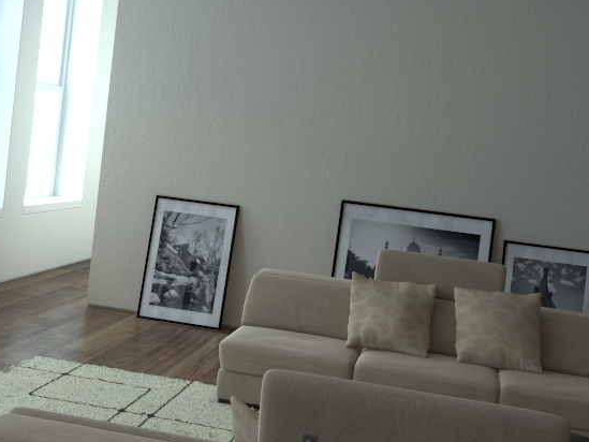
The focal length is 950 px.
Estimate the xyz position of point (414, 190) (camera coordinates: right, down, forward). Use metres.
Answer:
(0.93, -0.24, 7.39)

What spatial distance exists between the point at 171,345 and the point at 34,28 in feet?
11.1

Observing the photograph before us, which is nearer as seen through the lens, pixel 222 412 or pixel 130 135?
pixel 222 412

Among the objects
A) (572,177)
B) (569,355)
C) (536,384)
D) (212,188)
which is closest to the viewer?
(536,384)

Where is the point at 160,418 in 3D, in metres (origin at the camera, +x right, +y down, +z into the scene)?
(-0.71, 1.04, 5.04)

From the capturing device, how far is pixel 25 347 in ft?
20.6

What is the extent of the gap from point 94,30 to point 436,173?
173 inches

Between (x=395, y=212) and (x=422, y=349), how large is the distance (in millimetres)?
1976

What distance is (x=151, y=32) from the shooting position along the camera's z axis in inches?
302

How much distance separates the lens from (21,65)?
8268 mm

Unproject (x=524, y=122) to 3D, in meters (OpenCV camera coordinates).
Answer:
(1.73, -0.74, 7.21)

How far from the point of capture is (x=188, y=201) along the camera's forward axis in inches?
303

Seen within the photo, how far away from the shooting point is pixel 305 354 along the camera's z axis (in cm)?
538

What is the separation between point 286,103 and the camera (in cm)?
751

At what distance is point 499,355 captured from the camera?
5.54 metres

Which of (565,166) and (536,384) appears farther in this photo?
(565,166)

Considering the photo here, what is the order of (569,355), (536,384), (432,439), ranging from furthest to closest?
(569,355) → (536,384) → (432,439)

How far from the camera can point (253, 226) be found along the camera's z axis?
7626 mm

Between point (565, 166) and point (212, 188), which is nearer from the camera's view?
point (565, 166)

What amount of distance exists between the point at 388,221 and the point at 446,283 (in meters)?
1.57

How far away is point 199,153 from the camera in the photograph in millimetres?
7665

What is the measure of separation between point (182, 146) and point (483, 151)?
2379mm

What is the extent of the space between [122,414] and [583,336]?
8.84 feet
